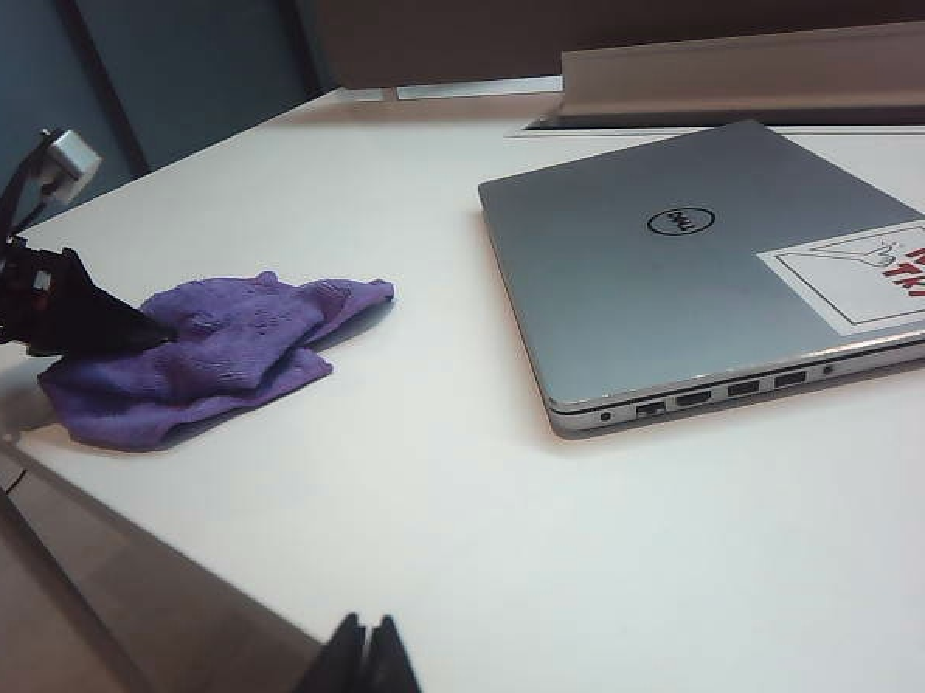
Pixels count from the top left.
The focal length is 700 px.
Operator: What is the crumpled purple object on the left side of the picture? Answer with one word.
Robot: Cloth
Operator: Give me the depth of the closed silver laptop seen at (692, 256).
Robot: 406 millimeters
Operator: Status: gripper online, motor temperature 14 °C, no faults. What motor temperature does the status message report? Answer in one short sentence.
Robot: The motor temperature is 14 °C.
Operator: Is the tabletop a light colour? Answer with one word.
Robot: Yes
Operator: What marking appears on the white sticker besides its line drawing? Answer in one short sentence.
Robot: The sticker has bold red lettering on it.
